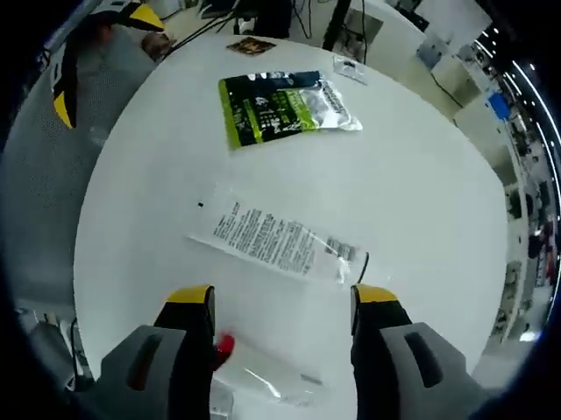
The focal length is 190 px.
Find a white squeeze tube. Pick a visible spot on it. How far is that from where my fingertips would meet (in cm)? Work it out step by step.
Where the fingertips would meet: pixel (297, 282), depth ~ 12.8 cm
White squeeze tube: pixel (224, 222), depth ~ 15.3 cm
Ahead = object depth - fingertip depth = 15.3 - 12.8 = 2.5 cm
Right of the fingertips ~ -6.0 cm
Down from the fingertips ~ -4.2 cm
Straight-line distance = sqrt(ahead**2 + right**2 + down**2) = sqrt(2.5**2 + (-6.0)**2 + (-4.2)**2) = 7.7 cm
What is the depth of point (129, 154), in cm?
15.5
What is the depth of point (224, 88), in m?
0.19
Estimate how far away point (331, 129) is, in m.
0.19
